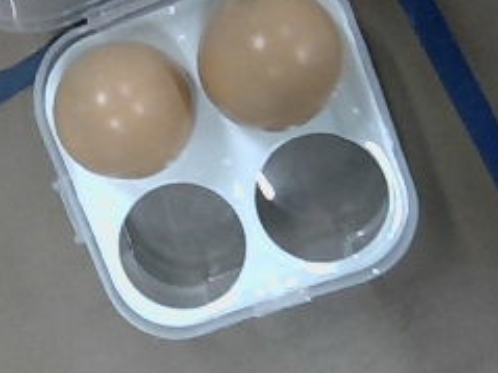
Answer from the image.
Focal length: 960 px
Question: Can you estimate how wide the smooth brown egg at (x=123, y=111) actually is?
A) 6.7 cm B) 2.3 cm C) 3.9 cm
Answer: C) 3.9 cm

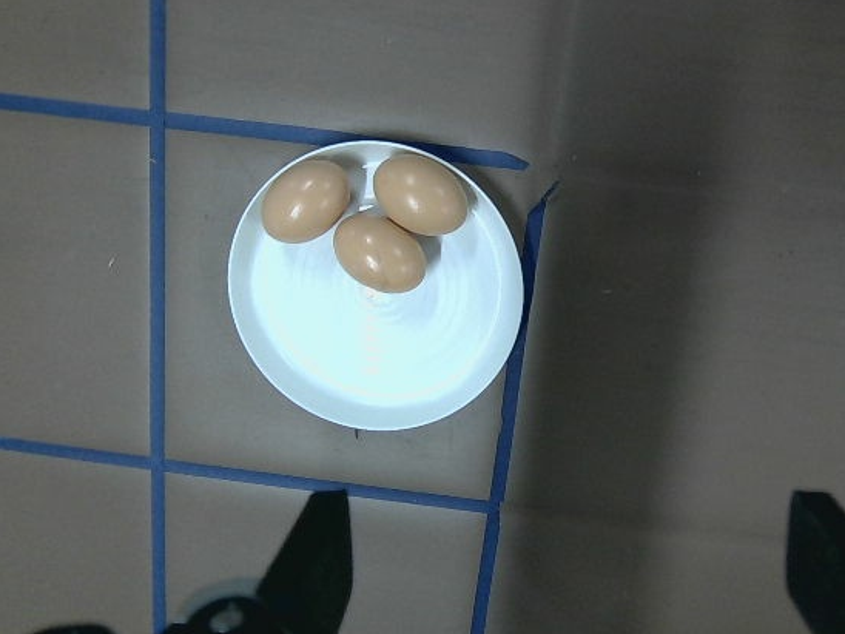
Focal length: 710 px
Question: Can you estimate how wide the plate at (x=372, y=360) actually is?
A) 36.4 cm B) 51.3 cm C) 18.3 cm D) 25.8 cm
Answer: C) 18.3 cm

